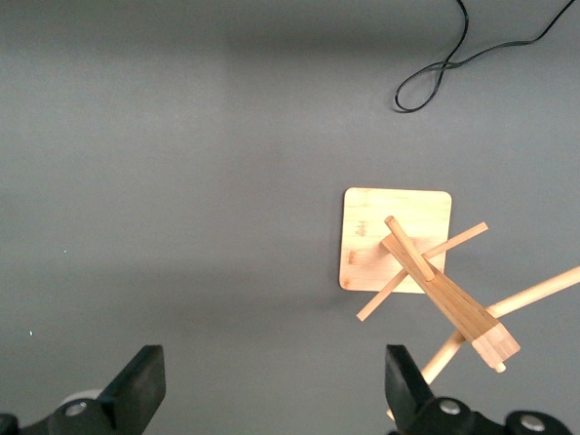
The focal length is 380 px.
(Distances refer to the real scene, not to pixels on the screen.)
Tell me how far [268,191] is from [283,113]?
11.8 centimetres

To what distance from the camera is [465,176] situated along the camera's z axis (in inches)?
22.18

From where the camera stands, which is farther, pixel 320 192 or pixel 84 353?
pixel 84 353

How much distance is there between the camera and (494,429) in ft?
0.33

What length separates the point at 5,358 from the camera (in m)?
0.64

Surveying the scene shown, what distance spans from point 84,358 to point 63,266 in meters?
0.16

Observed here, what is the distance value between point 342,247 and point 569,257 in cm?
35.2

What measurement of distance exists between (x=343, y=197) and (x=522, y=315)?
345mm

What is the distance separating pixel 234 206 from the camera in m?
0.58

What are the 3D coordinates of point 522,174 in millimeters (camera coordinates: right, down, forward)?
(348, -65, 559)

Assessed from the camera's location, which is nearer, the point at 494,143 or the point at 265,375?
the point at 494,143

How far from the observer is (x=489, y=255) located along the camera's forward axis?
0.58 m

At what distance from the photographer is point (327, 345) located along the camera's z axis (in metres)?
0.61

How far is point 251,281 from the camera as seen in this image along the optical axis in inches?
23.71

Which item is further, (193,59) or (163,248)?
(163,248)

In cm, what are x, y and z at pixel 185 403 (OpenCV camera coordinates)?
(-17.9, 32.0, 64.0)

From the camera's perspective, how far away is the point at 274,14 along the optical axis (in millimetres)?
542

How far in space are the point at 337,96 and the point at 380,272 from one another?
0.901ft

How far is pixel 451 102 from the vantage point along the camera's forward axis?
21.61 inches

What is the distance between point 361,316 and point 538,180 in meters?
0.36

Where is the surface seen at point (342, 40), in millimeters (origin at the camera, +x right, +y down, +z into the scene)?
(75, -254, 543)
